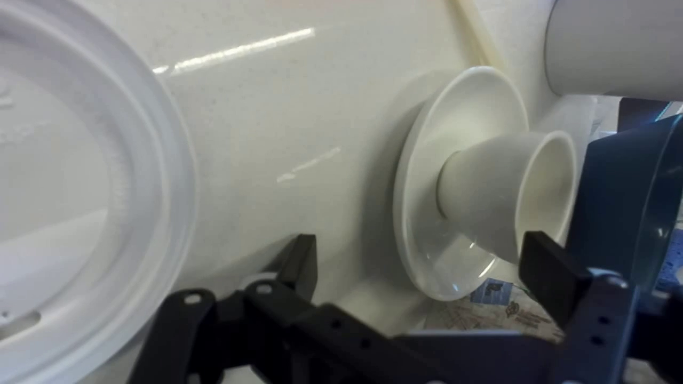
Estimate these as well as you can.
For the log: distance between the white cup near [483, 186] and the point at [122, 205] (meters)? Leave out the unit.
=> 0.142
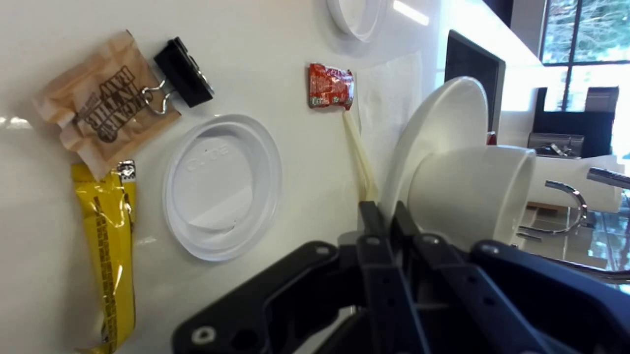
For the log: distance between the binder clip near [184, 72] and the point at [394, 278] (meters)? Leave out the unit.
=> 0.155
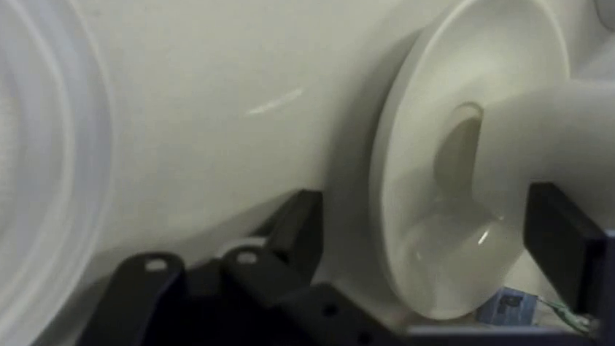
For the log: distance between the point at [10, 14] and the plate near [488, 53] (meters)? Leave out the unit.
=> 0.149
